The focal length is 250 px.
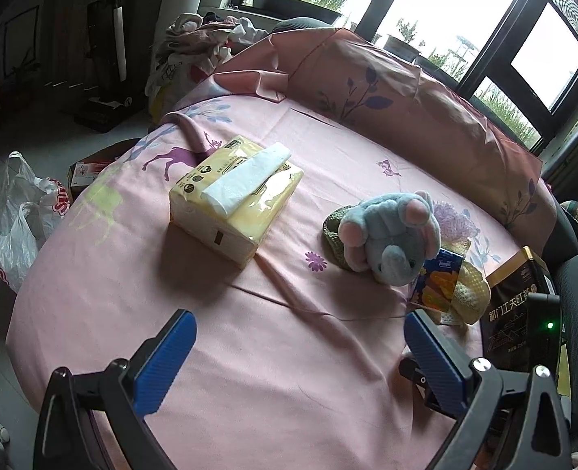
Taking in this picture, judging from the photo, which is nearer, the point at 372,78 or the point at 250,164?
the point at 250,164

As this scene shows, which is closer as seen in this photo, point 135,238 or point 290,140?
point 135,238

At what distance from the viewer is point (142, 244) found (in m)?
0.205

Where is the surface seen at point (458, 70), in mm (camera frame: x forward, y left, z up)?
(851, -855, 866)

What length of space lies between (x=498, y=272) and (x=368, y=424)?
301 millimetres

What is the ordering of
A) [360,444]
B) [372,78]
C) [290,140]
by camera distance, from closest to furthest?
[360,444] < [290,140] < [372,78]

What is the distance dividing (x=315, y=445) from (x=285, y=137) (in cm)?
40.5

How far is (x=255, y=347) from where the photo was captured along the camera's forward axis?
18.8cm

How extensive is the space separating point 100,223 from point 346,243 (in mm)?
255

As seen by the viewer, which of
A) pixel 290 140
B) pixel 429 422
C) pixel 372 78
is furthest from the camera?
pixel 372 78

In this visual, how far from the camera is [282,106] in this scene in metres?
0.451

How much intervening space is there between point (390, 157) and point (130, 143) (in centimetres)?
71.8

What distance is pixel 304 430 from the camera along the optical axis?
0.152 m

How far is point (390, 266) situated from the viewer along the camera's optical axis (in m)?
0.213

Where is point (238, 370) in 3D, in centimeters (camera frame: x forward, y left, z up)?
(17.1, 4.1, -10.5)

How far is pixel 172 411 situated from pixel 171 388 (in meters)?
0.018

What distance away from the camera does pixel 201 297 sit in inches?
7.81

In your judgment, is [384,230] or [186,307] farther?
[384,230]

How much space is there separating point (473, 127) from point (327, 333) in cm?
64.2

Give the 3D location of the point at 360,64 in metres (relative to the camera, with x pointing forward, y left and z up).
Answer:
(0.459, -0.158, 0.393)

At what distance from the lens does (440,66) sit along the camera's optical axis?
0.891 metres

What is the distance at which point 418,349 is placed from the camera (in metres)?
0.091

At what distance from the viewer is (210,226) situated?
0.661ft
